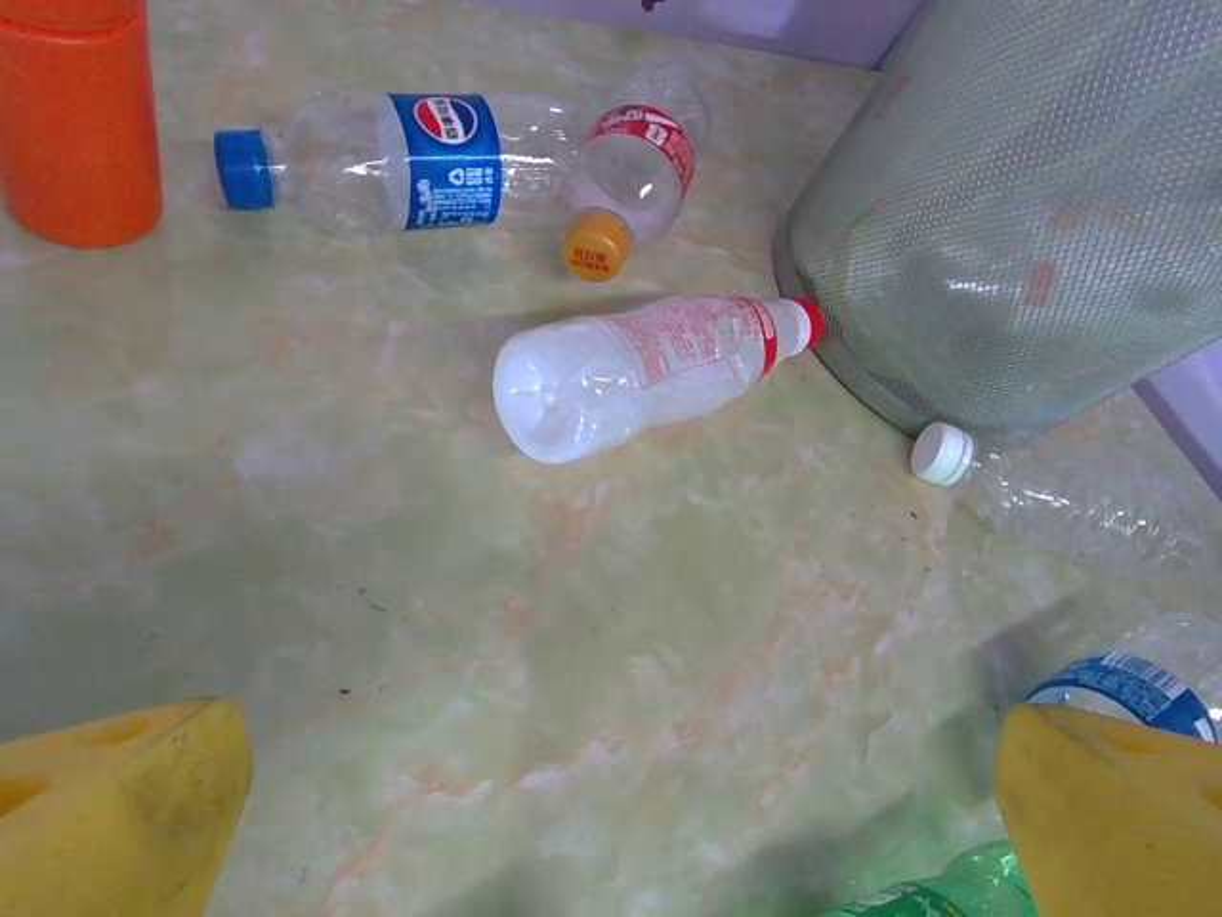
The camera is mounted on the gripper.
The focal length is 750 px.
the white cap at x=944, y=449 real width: 1.2 in
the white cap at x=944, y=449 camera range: 15.8 in
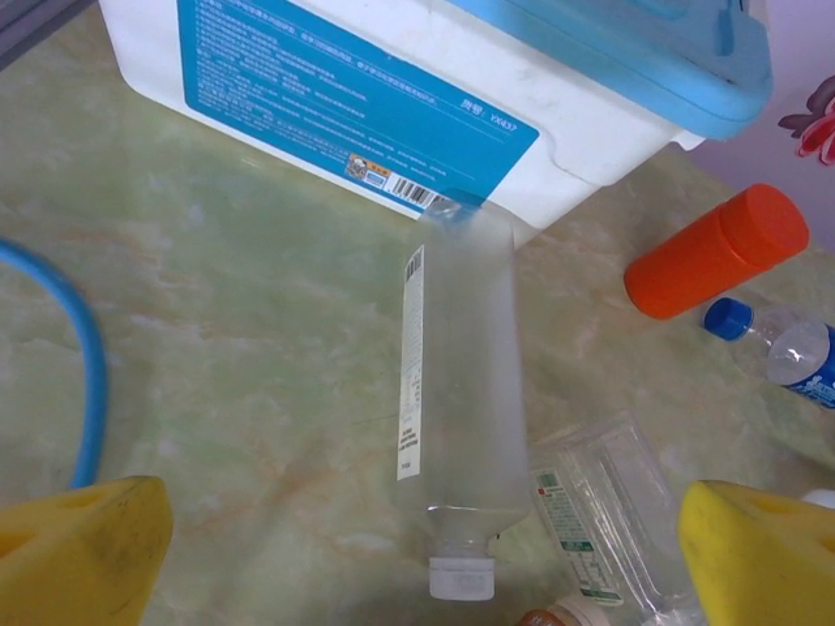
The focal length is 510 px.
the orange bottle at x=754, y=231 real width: 2.0 in
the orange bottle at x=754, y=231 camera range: 12.0 in
